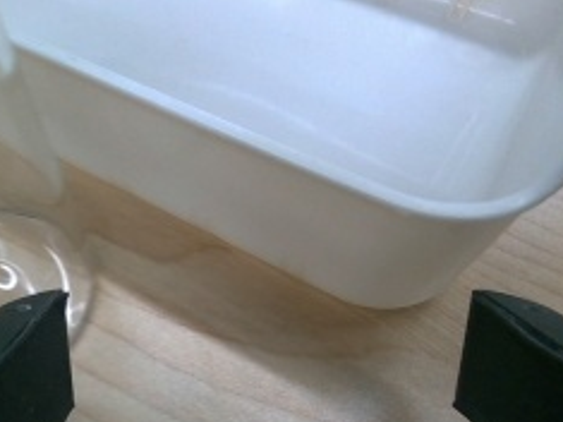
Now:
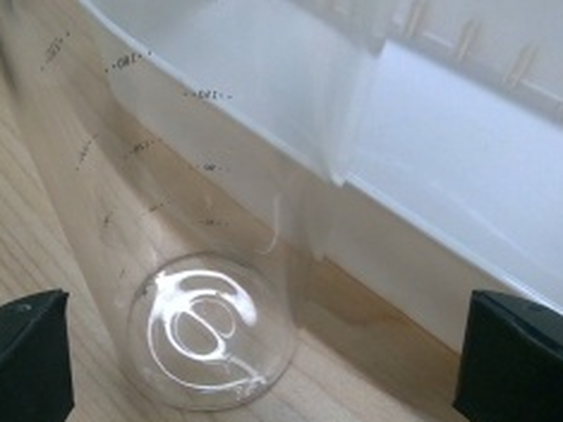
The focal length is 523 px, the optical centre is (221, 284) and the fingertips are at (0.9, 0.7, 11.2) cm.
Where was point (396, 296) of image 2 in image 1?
[215, 222]
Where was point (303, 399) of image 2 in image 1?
[106, 361]
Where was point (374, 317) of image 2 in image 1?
[189, 250]
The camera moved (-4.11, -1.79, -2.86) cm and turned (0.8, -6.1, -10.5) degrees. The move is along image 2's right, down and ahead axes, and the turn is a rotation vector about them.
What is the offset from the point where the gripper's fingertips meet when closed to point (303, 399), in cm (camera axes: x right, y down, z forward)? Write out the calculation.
In image 1: (106, 361)
Lens distortion: small
Without the rotation = (106, 361) rotated by (-0.8, 6.1, 10.5) degrees = (150, 350)
Parallax in x = 150 - 303 = -153 px
Pixels from centre = 150 - 221 = -71 px
Depth = (focal length × move right - pixels from centre × move ahead) / parallax = (523 × (-4.11) - (-71) × (-2.86)) / (-153) = (-2149.53 - 203.06) / (-153) = -2352.59 / (-153) = 15.4 cm
Right of the camera = (x - centre x) × depth / focal length = (303 - 221) × 15.4 / 523 = 2.4 cm
Down from the camera = (y - centre y) × depth / focal length = (399 - 284) × 15.4 / 523 = 3.4 cm
From the fingertips = (right, down, depth) - fingertips = (2.4, 3.4, 15.4) - (0.9, 0.7, 11.2) = (1.5, 2.7, 4.2) cm
Between the fingers? no
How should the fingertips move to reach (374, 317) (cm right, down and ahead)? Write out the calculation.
In image 1: (189, 250)
Lens distortion: small
Without the rotation = (189, 250) rotated by (-0.8, 6.1, 10.5) degrees = (250, 257)
Parallax in x = 250 - 374 = -124 px
Pixels from centre = 250 - 221 = 29 px
Depth = (focal length × move right - pixels from centre × move ahead) / parallax = (523 × (-4.11) - 29 × (-2.86)) / (-124) = (-2149.53 - (-82.94)) / (-124) = -2066.59 / (-124) = 16.7 cm
Right of the camera = (x - centre x) × depth / focal length = (374 - 221) × 16.7 / 523 = 4.9 cm
Down from the camera = (y - centre y) × depth / focal length = (317 - 284) × 16.7 / 523 = 1.1 cm
From the fingertips = (right, down, depth) - fingertips = (4.9, 1.1, 16.7) - (0.9, 0.7, 11.2) = (4.0, 0.4, 5.5) cm
Between the fingers? no
